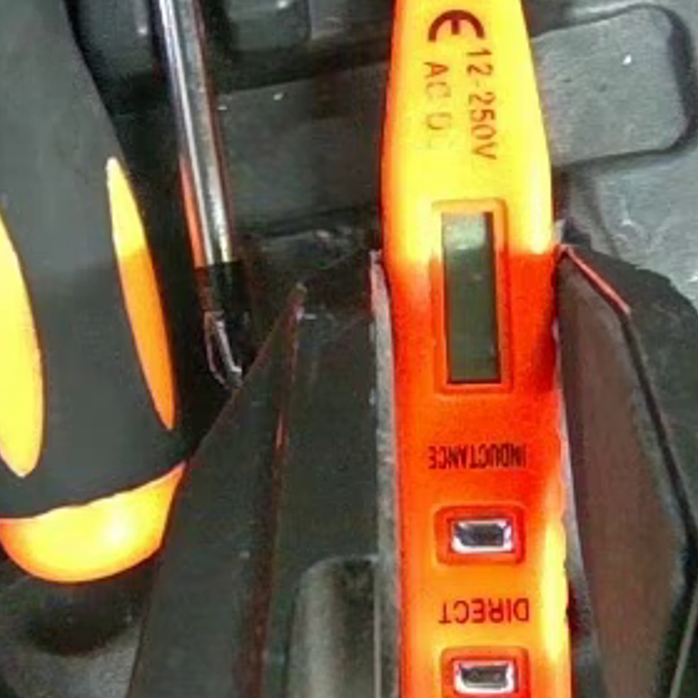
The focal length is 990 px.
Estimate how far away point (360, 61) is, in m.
0.118
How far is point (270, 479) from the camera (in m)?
0.066
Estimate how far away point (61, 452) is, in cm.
9.9
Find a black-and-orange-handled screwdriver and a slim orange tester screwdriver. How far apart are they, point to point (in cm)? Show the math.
Black-and-orange-handled screwdriver: at (33, 243), depth ≈ 10.0 cm
Slim orange tester screwdriver: at (467, 168), depth ≈ 9.3 cm
Offset across the image ≈ 4.4 cm
Depth offset = 10.0 - 9.3 = 0.7 cm
Straight-line distance = √(offset across the image² + depth offset²) = √(4.4² + 0.7²) = 4.5 cm
